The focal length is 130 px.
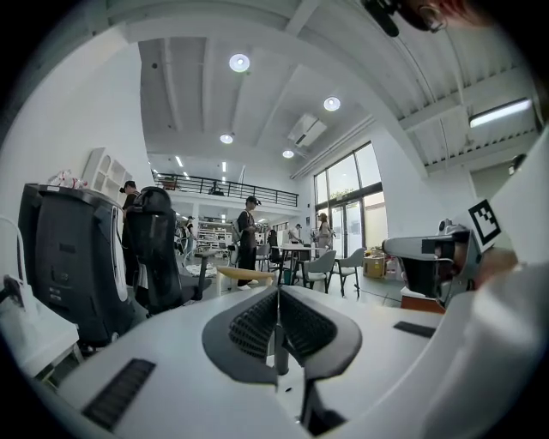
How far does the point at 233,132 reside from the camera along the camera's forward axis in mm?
5691

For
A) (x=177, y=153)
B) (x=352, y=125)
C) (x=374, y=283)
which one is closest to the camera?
(x=374, y=283)

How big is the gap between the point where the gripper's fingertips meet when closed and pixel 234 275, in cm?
63.7

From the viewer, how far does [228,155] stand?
622.6 cm

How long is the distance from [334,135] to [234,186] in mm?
5344

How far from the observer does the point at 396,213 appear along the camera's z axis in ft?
9.268

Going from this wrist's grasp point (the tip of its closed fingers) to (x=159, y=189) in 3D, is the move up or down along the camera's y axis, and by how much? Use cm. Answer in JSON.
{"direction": "up", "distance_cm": 26.5}

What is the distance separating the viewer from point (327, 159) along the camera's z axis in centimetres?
562.8

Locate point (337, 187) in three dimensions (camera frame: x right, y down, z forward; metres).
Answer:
(2.709, -1.554, 5.456)

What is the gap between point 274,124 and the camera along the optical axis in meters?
5.190

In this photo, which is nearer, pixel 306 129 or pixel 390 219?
pixel 390 219

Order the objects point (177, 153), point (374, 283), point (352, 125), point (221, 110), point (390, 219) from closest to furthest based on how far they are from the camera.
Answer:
point (374, 283) → point (390, 219) → point (352, 125) → point (221, 110) → point (177, 153)

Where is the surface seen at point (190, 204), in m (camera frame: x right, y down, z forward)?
(-4.052, -0.806, 5.398)

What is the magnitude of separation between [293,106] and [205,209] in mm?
6210

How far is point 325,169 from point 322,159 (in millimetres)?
570

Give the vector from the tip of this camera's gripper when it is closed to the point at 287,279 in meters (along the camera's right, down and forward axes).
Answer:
(0.197, 1.108, 2.338)

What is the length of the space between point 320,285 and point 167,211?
2605 mm

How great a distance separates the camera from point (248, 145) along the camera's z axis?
649.5cm

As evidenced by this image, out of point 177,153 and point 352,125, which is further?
point 177,153

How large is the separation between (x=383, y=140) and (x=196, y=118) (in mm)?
7715

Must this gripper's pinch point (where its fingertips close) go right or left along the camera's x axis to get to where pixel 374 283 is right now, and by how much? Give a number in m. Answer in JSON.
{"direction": "right", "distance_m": 2.076}

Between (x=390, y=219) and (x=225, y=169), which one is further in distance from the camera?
(x=225, y=169)

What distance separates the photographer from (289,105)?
412.2 centimetres

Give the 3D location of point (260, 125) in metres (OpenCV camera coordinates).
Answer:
(-0.820, -4.611, 5.359)

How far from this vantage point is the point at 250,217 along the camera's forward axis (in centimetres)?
221.3

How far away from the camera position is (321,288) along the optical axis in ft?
7.112

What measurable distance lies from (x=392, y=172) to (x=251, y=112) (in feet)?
19.298
